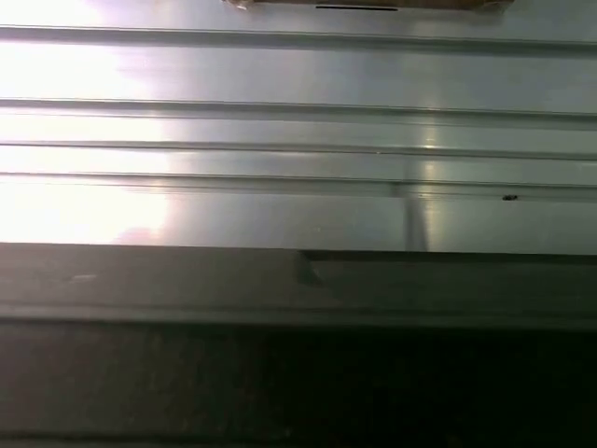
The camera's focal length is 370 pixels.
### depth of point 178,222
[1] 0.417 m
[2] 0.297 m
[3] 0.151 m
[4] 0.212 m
[4]

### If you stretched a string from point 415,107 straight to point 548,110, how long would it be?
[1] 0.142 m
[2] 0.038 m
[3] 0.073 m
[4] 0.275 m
[3]

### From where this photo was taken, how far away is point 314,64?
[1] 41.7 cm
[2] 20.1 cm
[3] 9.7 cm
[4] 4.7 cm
[2]

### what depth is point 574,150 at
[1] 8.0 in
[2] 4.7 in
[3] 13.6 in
[1]

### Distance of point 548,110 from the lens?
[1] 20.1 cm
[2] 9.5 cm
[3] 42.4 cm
[1]

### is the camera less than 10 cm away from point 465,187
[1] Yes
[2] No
[2]

